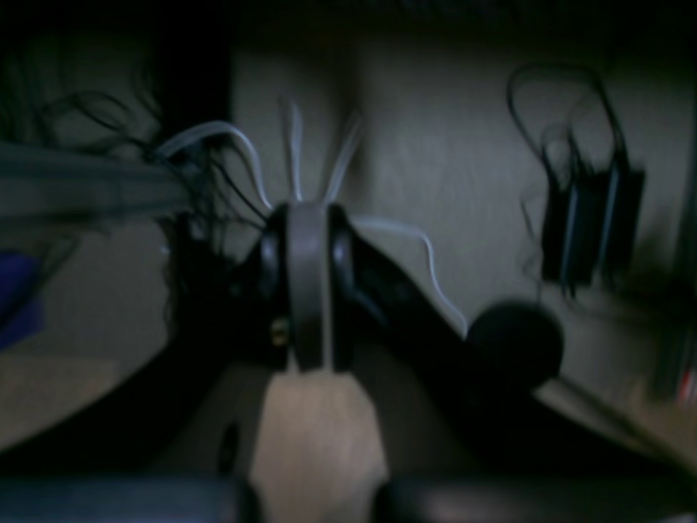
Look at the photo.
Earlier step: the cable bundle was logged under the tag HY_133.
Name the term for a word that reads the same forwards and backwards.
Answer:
A palindrome
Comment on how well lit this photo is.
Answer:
The photo is very dark, with most of the scene in deep shadow.
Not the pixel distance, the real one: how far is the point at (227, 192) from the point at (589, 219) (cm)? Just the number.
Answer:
59.2
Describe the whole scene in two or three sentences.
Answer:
A dark gripper reaches in from the bottom of the view over a dim, pale surface. Thin white cords spread out around its tip, and dark tangled cables lie to the left. On the right are a round black object and a dark blocky item with loops of thin black cord or strap above it.
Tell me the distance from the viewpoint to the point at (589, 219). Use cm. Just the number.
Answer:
69.0
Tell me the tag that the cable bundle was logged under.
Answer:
The cable bundle was logged under the tag HY_133.
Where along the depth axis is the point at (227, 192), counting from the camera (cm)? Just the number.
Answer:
59.0
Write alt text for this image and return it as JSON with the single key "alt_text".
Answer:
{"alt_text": "Dim, blurry view past a dark gripper toward a pale surface with white cords, tangled dark cables and black objects."}
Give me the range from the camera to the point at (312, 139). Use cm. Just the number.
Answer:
59.3
